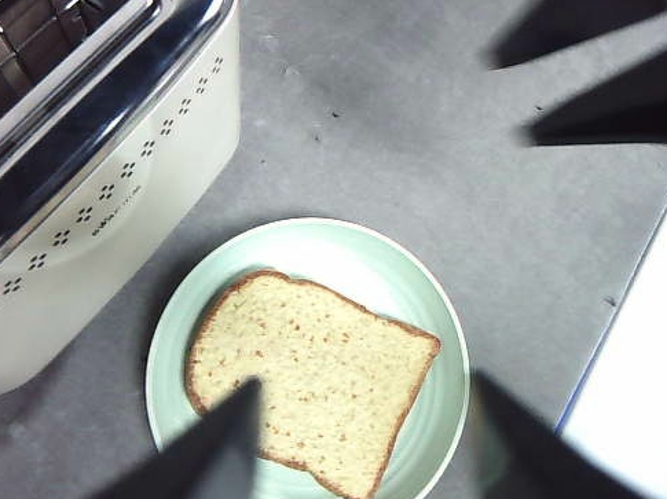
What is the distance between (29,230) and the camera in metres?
0.246

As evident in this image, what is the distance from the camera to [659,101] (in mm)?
159

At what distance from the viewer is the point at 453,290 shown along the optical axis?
1.468 feet

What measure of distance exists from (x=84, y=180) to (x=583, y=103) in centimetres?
19.1

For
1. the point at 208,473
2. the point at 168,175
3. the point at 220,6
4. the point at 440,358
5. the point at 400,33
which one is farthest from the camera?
the point at 400,33

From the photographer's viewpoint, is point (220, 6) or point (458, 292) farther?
point (458, 292)

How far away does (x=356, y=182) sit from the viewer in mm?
459

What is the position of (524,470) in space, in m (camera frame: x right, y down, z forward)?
(0.026, 0.030, 0.084)

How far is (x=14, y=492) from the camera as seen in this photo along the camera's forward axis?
0.376 meters

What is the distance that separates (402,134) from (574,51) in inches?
6.95

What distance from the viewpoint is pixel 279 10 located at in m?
0.489

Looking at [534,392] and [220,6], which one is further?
[534,392]

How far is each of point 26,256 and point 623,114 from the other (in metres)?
0.224

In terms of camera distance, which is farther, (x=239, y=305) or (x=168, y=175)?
(x=239, y=305)

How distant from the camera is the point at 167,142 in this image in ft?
0.992

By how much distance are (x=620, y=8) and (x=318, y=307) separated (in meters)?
0.262

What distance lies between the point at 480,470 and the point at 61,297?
264 mm

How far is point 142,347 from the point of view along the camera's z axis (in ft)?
1.343

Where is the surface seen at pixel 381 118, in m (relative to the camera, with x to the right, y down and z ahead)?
(0.037, -0.100, 0.476)

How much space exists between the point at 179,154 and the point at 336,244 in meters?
0.141

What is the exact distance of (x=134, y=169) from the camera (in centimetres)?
28.9

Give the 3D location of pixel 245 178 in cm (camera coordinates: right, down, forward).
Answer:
(-6.3, -5.1, 44.8)

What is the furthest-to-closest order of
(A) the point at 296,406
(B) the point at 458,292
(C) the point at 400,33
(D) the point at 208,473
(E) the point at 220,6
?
(C) the point at 400,33, (B) the point at 458,292, (A) the point at 296,406, (E) the point at 220,6, (D) the point at 208,473
